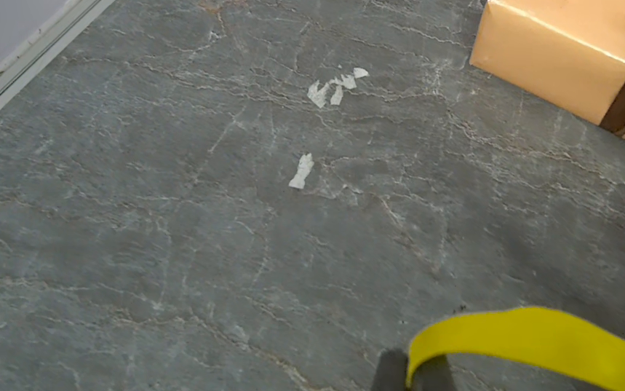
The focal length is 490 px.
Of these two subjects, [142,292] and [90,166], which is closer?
[142,292]

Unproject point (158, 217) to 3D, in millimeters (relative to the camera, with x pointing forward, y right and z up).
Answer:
(280, -77, -8)

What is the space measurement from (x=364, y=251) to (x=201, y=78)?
139 millimetres

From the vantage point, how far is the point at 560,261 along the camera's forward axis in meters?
0.25

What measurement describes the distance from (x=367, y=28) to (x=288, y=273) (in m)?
0.15

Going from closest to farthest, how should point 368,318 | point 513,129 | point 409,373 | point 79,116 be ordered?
1. point 409,373
2. point 368,318
3. point 513,129
4. point 79,116

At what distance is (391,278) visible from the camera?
258 millimetres

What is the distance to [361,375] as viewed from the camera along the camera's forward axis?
24.7cm

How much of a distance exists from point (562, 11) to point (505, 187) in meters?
0.10

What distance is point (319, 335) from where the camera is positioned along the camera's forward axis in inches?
10.00

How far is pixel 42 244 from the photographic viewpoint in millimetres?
281

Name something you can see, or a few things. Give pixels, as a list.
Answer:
- yellow ribbon (586,355)

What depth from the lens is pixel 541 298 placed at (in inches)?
9.74

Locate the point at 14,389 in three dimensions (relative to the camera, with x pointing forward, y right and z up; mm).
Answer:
(262, -127, -76)

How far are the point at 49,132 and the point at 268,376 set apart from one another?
175mm

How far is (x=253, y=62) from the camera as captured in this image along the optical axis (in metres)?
0.30

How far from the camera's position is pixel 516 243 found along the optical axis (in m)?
0.26

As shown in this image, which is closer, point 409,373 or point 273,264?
point 409,373
